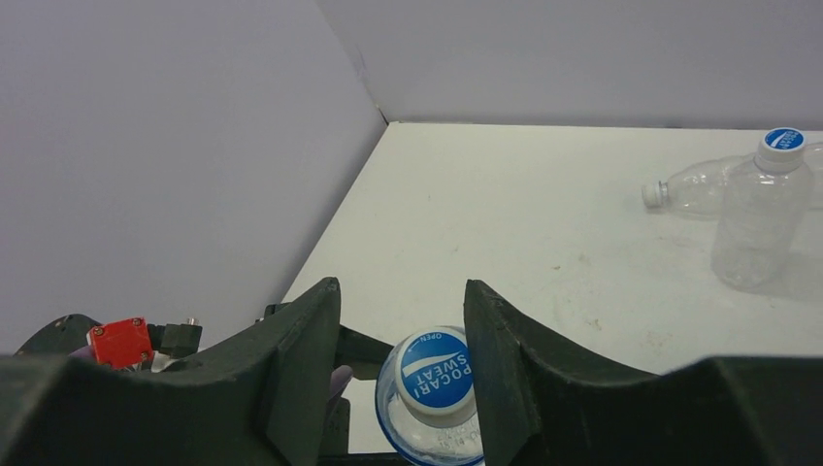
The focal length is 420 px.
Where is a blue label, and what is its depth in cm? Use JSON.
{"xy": [436, 369], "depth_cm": 17.7}
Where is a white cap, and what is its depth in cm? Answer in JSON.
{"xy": [781, 148], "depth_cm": 34.4}
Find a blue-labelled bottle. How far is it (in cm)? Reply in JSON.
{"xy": [424, 392], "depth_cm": 17.2}
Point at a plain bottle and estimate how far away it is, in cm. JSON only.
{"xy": [770, 184], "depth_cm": 37.2}
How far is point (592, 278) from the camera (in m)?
0.566
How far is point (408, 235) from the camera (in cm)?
74.0
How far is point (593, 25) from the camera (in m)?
0.581
